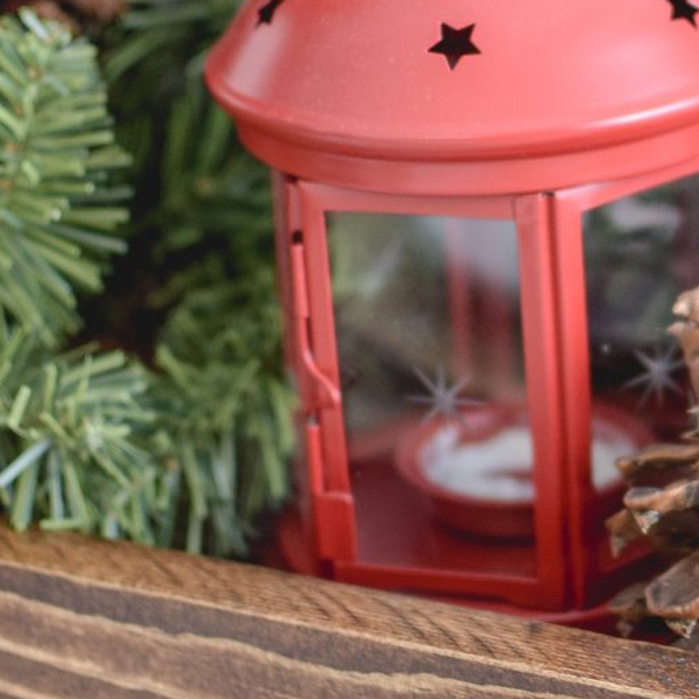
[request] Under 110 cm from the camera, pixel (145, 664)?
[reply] Yes.
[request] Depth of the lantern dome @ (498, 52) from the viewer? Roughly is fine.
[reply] Approx. 57 cm.
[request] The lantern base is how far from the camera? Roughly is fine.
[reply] Approx. 63 cm.
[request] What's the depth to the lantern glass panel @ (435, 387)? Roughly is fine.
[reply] Approx. 61 cm.
